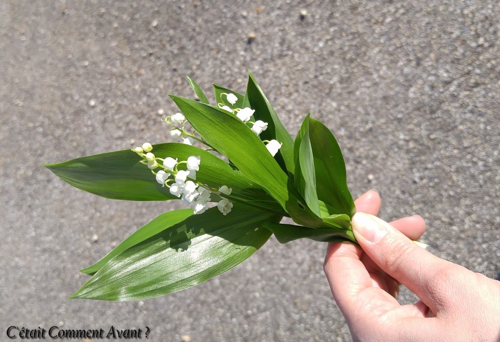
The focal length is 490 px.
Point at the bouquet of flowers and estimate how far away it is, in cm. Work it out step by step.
Pixel: (215, 193)
Endpoints: (83, 270), (338, 150)
Apparent span = sqrt((338 - 83)^2 + (270 - 150)^2) = 282 px
Physical span: about 17.5 cm
Depth = focal length * physical span / apparent span = 490 * 17.5 / 282 = 30.4 cm
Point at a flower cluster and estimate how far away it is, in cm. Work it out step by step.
Pixel: (182, 180)
Endpoints: (135, 147), (229, 211)
Apparent span = sqrt((229 - 135)^2 + (211 - 147)^2) = 114 px
Physical span: about 6.4 cm
Depth = focal length * physical span / apparent span = 490 * 6.4 / 114 = 27.5 cm
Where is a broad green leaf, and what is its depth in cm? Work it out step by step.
Pixel: (141, 179)
Endpoints: (45, 165), (271, 197)
Apparent span = sqrt((271 - 45)^2 + (197 - 165)^2) = 228 px
Physical span: about 13.8 cm
Depth = focal length * physical span / apparent span = 490 * 13.8 / 228 = 29.7 cm
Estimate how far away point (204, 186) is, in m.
0.290
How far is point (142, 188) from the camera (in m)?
0.305
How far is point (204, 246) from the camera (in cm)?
31.1
